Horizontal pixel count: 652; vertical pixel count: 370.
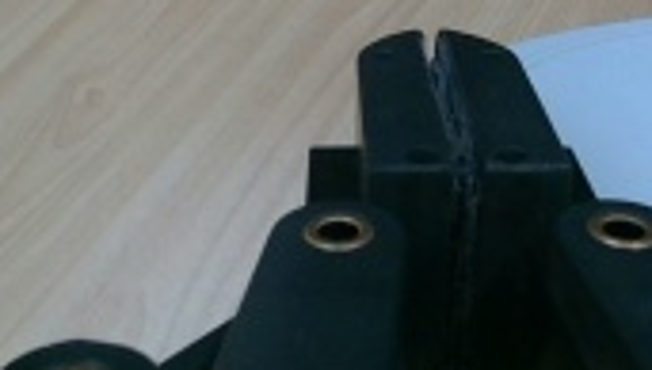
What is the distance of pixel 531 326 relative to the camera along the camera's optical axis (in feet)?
0.28

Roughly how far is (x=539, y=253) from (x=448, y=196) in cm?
1.0

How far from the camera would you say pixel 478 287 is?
85 mm

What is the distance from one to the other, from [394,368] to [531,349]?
0.095 feet

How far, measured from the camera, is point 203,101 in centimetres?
29.1

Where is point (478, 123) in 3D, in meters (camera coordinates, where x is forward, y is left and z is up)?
(0.085, -0.016, 0.006)

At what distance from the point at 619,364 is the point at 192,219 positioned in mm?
210

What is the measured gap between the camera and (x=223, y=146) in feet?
0.91

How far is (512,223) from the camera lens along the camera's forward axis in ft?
0.27

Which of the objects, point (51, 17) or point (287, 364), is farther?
point (51, 17)

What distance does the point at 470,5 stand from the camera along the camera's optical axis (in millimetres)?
308

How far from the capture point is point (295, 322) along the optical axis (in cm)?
6.6

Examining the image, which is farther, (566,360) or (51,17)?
(51,17)

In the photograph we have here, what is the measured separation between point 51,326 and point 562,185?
7.75 inches

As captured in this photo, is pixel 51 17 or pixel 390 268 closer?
pixel 390 268

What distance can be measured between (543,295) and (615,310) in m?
0.02

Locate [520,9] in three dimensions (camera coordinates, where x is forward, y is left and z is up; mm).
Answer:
(305, -74, 66)

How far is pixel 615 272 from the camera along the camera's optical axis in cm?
6.8

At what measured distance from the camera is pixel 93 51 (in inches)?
12.23

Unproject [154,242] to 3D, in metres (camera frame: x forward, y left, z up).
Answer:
(0.257, 0.052, -0.017)

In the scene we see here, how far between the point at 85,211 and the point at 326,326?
215mm
